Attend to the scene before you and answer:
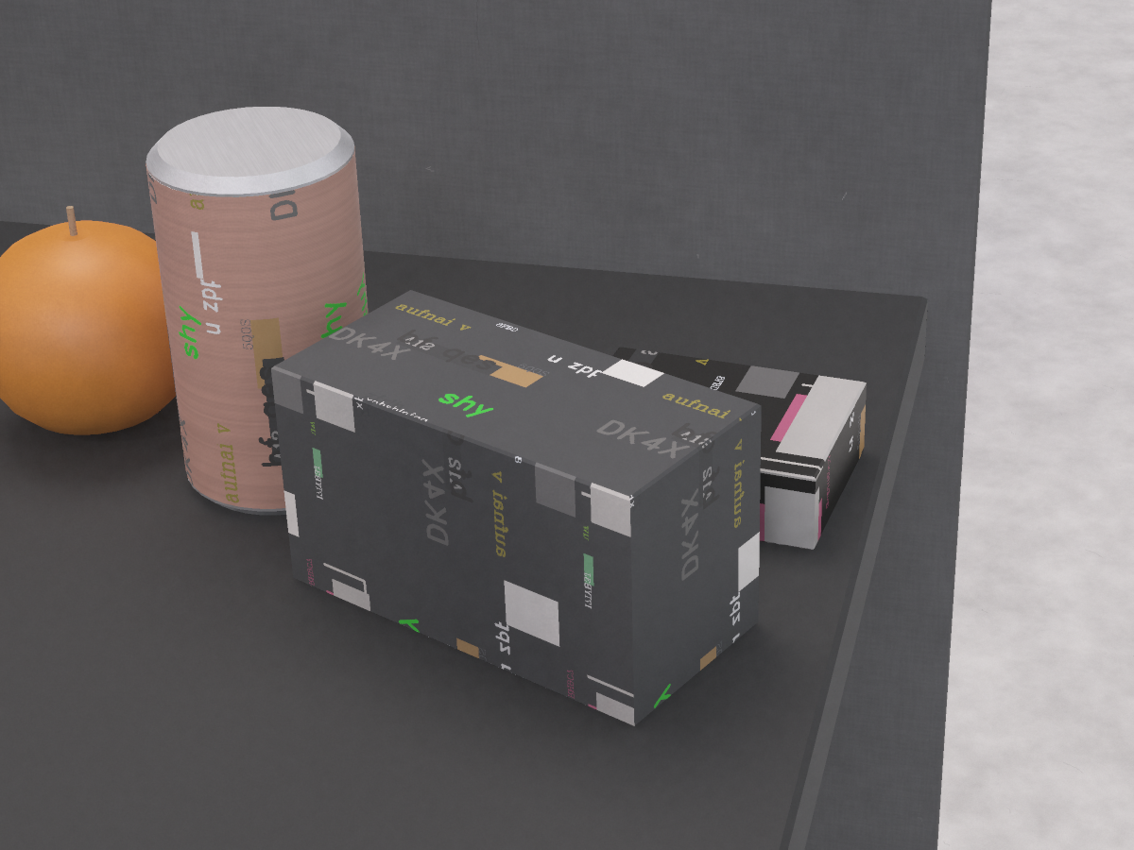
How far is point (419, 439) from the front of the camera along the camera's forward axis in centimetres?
65.9

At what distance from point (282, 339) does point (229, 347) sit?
0.056ft

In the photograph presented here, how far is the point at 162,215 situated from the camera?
71.7 cm

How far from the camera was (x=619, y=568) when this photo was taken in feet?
2.063

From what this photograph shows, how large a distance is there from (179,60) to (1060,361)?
162.7 centimetres

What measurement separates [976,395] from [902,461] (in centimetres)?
142.1

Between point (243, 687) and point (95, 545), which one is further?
point (95, 545)

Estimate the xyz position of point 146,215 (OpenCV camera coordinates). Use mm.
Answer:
(-196, -98, 1066)

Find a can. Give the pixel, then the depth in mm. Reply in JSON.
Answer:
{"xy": [250, 279], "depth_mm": 712}

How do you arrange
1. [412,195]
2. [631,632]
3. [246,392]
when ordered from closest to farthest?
[631,632]
[246,392]
[412,195]

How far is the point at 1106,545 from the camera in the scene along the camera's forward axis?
2161mm

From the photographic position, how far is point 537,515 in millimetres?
641

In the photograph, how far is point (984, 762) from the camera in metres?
1.882

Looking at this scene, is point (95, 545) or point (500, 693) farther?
point (95, 545)

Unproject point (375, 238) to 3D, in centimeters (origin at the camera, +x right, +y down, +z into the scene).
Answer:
(-8.7, -8.5, 104.1)

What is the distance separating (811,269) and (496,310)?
173mm

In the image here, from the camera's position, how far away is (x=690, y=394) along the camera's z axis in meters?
0.665

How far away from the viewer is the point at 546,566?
647 millimetres
